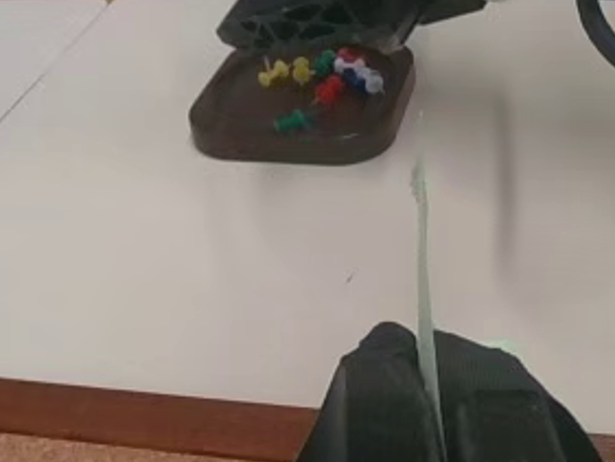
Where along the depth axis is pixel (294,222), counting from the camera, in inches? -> The distance from the camera to pixel (294,222) is 12.8 inches.
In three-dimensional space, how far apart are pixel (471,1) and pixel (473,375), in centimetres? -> The actual distance between pixel (471,1) and pixel (473,375) is close to 26.6 centimetres.
